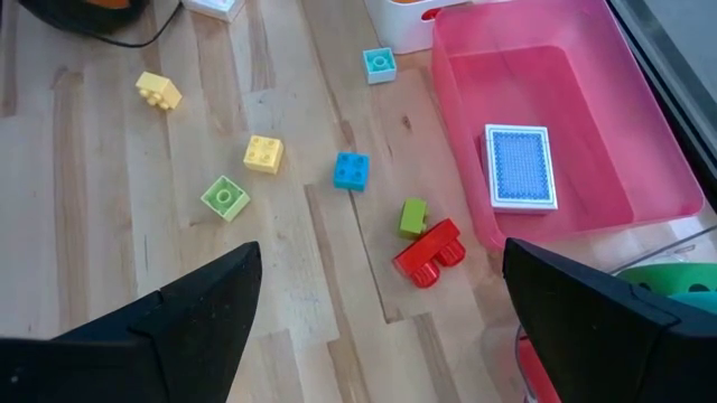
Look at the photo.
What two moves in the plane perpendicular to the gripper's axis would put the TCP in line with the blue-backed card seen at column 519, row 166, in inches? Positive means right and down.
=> (6.0, 1.7)
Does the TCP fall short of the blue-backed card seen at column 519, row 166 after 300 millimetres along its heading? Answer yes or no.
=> No.
